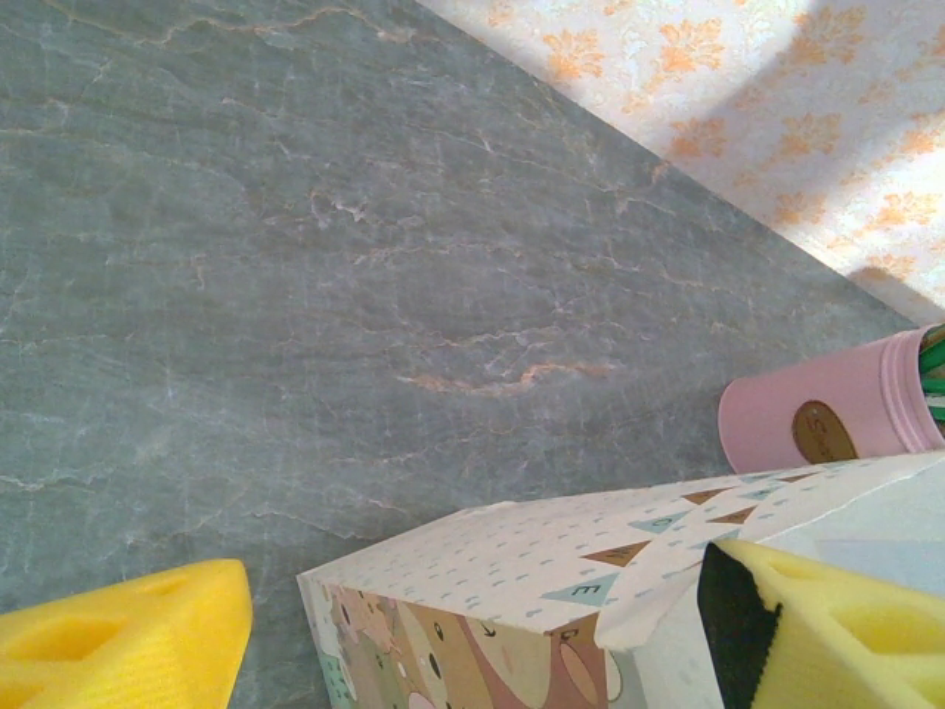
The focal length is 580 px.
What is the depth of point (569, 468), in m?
0.412
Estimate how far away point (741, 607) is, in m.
0.079
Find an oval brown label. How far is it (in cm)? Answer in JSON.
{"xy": [821, 439], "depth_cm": 41.5}
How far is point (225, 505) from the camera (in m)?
0.306
